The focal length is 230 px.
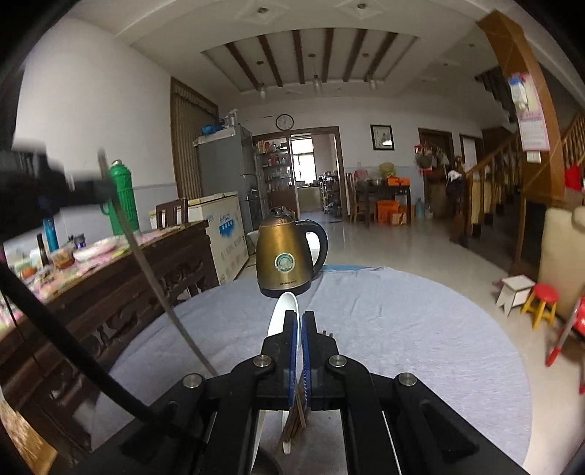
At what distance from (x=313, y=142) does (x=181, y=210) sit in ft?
12.78

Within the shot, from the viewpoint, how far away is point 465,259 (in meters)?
2.03

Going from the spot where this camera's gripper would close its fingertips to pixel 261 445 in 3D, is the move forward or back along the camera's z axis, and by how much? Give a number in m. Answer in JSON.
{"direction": "forward", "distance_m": 0.085}

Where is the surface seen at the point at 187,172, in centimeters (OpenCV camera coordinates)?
(-137.0, -106.7, 243.6)

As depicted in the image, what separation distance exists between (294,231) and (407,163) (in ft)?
15.23

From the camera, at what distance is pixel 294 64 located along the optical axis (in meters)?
2.44

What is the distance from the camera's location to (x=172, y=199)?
2.15 meters

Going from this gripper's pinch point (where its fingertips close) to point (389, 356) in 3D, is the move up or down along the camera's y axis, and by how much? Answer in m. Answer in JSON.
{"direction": "down", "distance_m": 0.141}

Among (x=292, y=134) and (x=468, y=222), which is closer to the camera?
(x=468, y=222)

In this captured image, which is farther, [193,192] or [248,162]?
[248,162]

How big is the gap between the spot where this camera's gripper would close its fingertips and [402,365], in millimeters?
300

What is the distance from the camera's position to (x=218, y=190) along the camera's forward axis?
2.80 meters

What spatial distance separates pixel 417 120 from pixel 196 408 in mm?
5392

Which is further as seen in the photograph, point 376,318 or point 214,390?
point 376,318

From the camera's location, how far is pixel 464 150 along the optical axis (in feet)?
12.12

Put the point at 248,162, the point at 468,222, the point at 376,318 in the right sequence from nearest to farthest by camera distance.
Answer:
the point at 376,318, the point at 468,222, the point at 248,162

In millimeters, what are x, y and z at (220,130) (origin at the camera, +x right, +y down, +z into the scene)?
(-1012, -1689, 2527)

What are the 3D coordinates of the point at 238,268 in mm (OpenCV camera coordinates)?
(-637, 127, 2396)

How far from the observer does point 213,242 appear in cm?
180.4

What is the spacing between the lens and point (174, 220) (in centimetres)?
130.1

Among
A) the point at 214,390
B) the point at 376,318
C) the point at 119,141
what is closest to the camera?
the point at 214,390

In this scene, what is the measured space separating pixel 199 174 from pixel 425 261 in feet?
9.98

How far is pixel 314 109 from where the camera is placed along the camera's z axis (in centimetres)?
386.0

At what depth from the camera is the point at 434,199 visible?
4.01 metres

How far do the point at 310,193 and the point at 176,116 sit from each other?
3366 millimetres

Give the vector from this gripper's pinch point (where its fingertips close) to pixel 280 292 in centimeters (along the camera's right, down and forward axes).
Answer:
(-4.4, 5.8, 46.9)

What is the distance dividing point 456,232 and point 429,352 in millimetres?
3103
